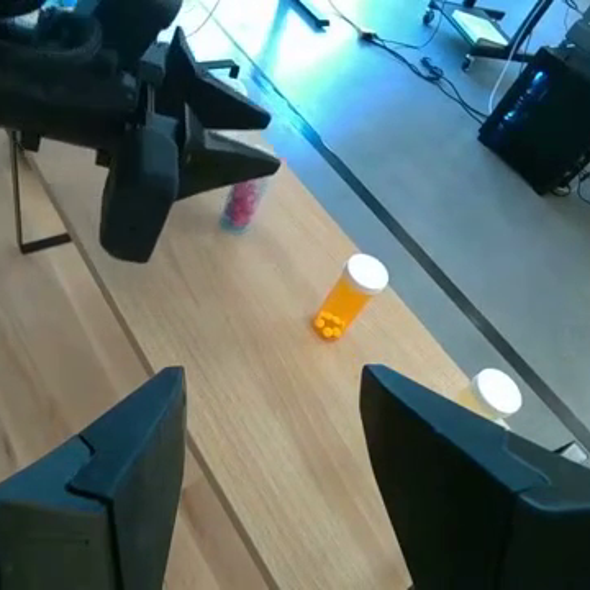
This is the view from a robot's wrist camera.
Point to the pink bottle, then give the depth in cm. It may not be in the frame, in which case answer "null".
x=241, y=200, 37.1 cm
